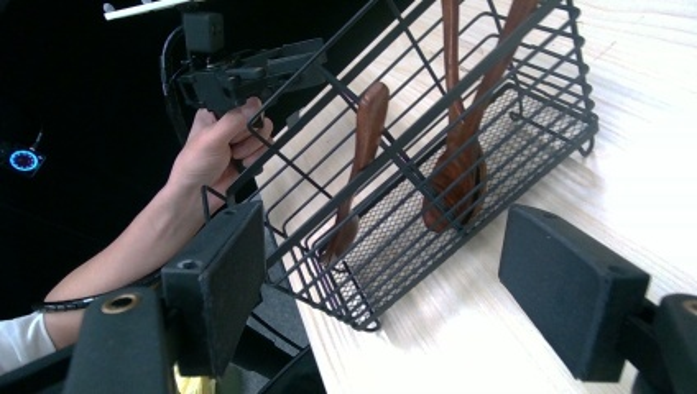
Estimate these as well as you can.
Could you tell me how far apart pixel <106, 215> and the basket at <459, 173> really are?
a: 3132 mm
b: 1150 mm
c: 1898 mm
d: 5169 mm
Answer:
b: 1150 mm
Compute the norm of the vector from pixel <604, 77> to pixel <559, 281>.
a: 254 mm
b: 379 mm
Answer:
a: 254 mm
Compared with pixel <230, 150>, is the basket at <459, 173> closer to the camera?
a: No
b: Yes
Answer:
b: Yes
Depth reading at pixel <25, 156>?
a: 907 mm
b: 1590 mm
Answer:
a: 907 mm
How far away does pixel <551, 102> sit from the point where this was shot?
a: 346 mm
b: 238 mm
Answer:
b: 238 mm
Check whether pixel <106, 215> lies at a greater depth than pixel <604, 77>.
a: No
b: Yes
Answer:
b: Yes
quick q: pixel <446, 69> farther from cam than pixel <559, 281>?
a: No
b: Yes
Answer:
b: Yes
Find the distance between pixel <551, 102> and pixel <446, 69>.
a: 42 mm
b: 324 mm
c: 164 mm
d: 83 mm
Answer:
d: 83 mm
